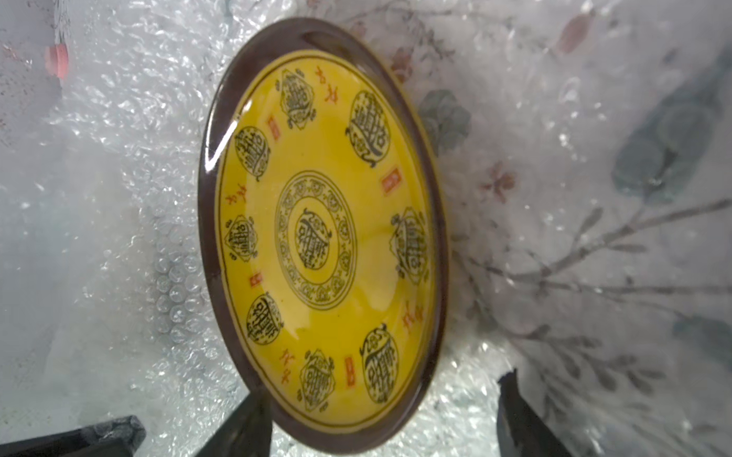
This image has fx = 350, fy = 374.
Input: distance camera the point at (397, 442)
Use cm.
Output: 13.7 cm
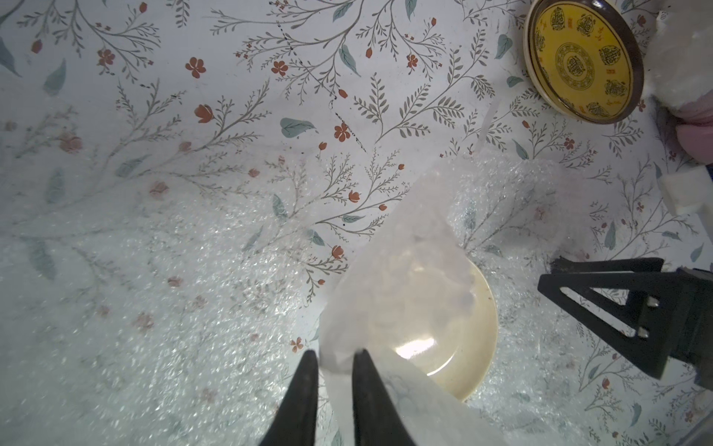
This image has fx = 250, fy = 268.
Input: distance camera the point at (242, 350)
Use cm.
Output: 21.8 cm
